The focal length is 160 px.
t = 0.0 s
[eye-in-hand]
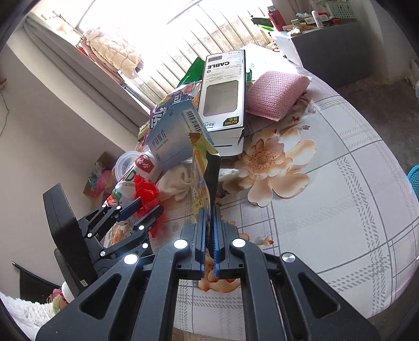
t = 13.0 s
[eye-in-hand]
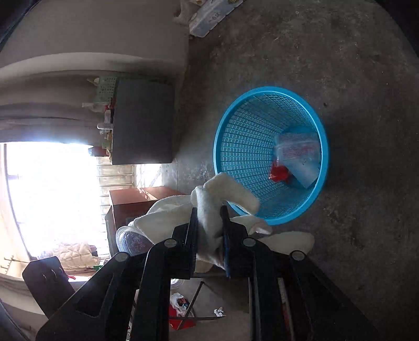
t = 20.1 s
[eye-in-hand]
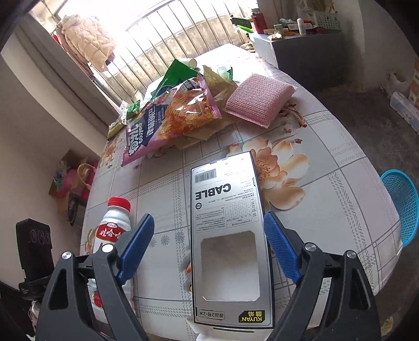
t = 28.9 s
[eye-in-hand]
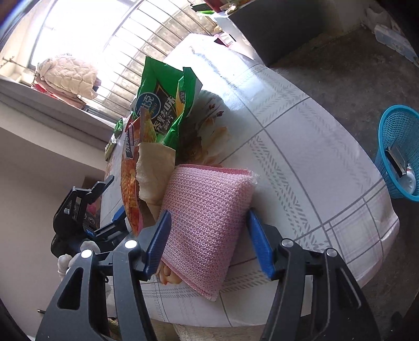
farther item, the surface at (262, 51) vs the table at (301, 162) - The surface at (262, 51).
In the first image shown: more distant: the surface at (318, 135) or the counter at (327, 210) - The surface at (318, 135).
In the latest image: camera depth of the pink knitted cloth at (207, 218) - 4.5 inches.
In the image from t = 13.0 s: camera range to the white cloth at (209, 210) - 4.3 inches.
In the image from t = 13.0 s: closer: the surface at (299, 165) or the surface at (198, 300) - The surface at (299, 165).
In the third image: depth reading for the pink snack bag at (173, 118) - 9.9 inches.
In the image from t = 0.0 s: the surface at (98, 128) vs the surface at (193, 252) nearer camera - The surface at (193, 252).
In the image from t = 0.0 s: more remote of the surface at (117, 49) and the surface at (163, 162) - The surface at (117, 49).
